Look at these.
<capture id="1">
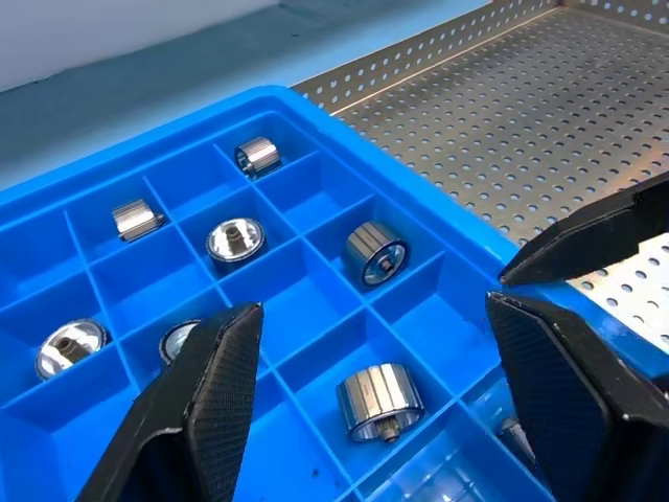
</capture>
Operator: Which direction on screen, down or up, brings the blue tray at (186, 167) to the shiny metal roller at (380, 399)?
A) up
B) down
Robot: B
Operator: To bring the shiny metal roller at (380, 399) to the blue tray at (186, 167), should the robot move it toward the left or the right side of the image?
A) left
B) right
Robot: A
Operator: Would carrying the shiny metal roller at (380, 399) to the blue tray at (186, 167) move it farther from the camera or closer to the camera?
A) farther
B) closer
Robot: A
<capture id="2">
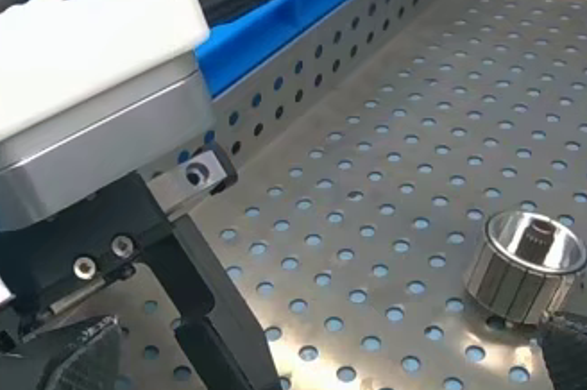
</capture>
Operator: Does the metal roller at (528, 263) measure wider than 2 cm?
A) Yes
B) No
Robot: A
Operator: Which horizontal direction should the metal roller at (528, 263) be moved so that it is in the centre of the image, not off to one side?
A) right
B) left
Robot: B
